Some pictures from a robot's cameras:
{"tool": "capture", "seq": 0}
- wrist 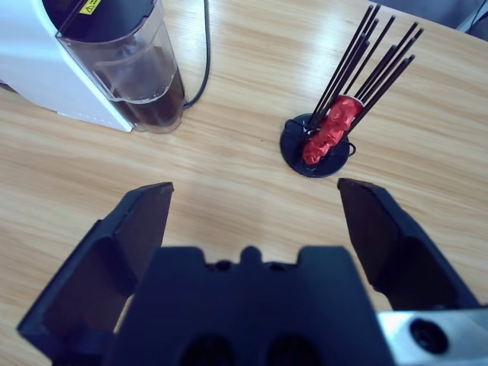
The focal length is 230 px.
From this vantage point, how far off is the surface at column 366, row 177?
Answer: Close to 0.360 meters.
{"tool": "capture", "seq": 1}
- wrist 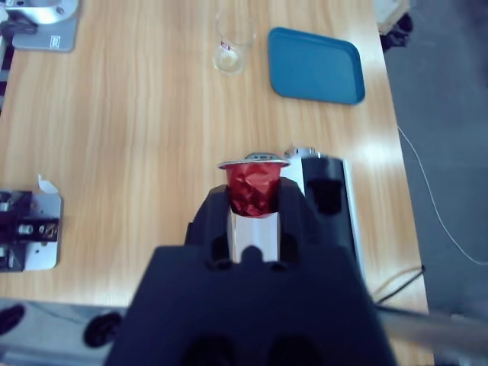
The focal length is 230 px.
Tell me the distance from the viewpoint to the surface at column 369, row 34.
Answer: 0.590 meters, roughly.
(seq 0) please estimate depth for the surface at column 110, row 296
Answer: Estimated at 0.080 meters.
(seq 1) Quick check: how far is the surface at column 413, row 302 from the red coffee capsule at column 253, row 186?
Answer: About 0.555 meters apart.
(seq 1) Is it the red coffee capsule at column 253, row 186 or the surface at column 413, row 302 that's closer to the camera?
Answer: The closer one is the red coffee capsule at column 253, row 186.
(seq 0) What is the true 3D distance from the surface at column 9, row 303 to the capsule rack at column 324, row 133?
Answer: Just about 0.458 meters.
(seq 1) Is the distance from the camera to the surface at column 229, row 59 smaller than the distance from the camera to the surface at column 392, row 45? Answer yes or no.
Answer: Yes.
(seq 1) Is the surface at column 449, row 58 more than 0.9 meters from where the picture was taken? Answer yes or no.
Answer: Yes.
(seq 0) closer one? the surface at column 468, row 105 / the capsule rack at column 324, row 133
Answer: That's the capsule rack at column 324, row 133.
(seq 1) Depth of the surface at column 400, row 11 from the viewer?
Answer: I'd say 1.109 meters.
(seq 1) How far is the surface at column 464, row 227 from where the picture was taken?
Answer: The surface at column 464, row 227 sits about 1.581 meters away.
